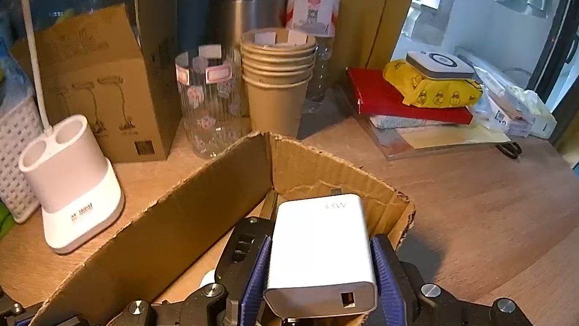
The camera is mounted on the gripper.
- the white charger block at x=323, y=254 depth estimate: 105 millimeters.
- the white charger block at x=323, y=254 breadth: 43 millimeters.
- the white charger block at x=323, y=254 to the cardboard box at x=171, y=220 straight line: 106 millimeters.
